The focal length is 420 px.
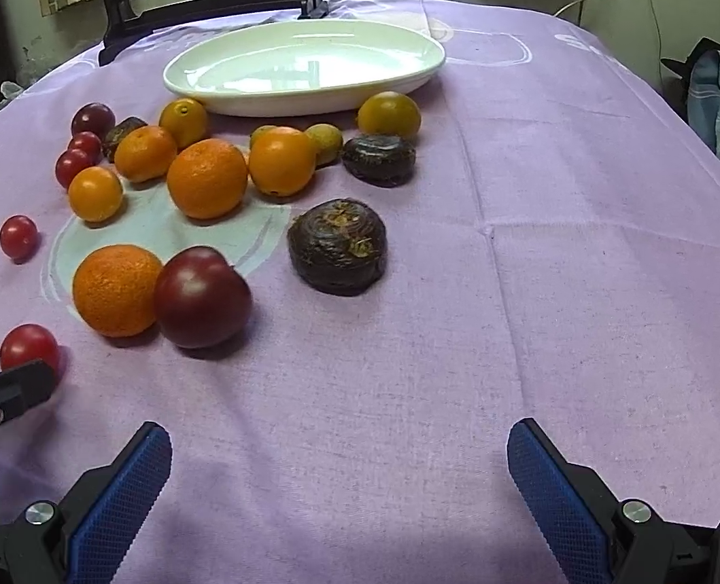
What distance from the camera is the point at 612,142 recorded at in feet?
0.905

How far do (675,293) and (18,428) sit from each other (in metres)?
0.323

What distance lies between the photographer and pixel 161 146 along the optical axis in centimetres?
23.7

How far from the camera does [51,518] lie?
0.183 ft

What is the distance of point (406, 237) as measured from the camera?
20.3 cm

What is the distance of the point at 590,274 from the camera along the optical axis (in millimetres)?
183

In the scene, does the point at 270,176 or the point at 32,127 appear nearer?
the point at 270,176

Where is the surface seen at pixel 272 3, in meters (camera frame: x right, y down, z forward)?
(-0.125, -0.438, 0.514)

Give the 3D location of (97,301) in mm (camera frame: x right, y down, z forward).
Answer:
(-106, 3, 146)

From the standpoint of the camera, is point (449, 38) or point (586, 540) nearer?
point (586, 540)

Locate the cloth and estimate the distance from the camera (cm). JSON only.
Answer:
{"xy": [577, 250], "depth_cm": 19.4}

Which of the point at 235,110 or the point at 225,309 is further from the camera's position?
the point at 235,110

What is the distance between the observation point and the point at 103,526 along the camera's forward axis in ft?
0.208

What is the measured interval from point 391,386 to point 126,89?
17.93 inches

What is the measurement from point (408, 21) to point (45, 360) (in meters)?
0.557

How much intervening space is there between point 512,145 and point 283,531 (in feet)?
0.870

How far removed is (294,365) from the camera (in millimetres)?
156

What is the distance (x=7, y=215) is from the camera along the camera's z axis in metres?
0.241
